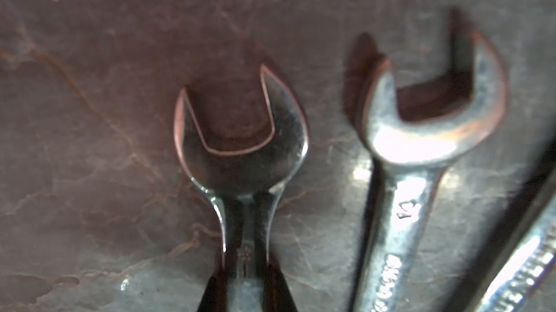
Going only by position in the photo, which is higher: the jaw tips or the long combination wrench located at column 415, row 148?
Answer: In the photo, the long combination wrench located at column 415, row 148 appears higher than the jaw tips.
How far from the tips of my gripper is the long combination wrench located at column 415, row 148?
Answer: Around 68 mm to the long combination wrench located at column 415, row 148.
